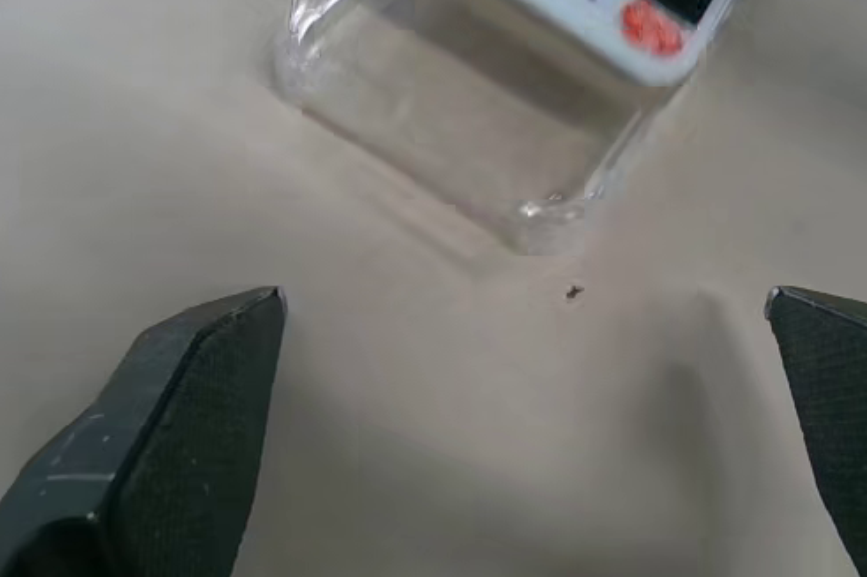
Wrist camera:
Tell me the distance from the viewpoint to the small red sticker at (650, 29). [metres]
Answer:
It's 0.106m away.
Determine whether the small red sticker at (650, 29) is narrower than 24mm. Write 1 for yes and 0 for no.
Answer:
1
